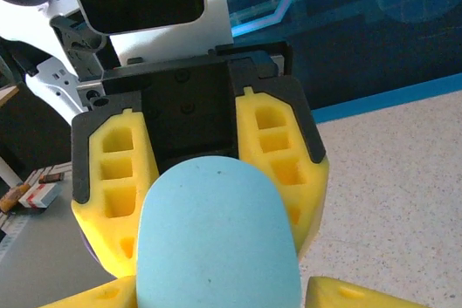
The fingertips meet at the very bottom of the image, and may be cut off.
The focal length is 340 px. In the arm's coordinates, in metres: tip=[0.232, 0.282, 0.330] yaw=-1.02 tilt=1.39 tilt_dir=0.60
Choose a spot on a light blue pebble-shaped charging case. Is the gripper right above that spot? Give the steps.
Light blue pebble-shaped charging case: at (218, 286)
Where the gripper would land: (228, 294)
Error right in the picture ≈ 0.002 m
Error up in the picture ≈ -0.007 m (measured parallel to the ground, though from here the point appears above the landing spot)
Picture right, in the arm's axes = (cos(yaw), sin(yaw)) = (cos(-1.02), sin(-1.02)) = (0.523, -0.852)
Picture up, in the arm's axes = (-sin(yaw), cos(yaw)) = (0.852, 0.523)
Move = error right · picture right + error up · picture up = 0.002 · (0.523, -0.852) + (-0.007) · (0.852, 0.523) = (-0.005, -0.005) m
New position = tip + move = (0.232, 0.282) + (-0.005, -0.005) = (0.227, 0.277) m
Distance to move = √((-0.005)² + (-0.005)²) = 0.007 m
Lined up (within 0.02 m)? 0.007 < 0.02, so yes
